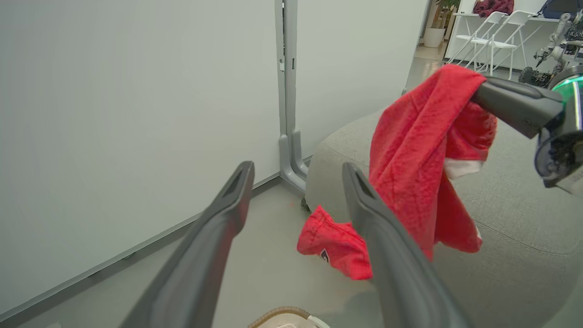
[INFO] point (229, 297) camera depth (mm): 568
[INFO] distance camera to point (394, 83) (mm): 1314
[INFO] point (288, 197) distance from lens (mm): 881
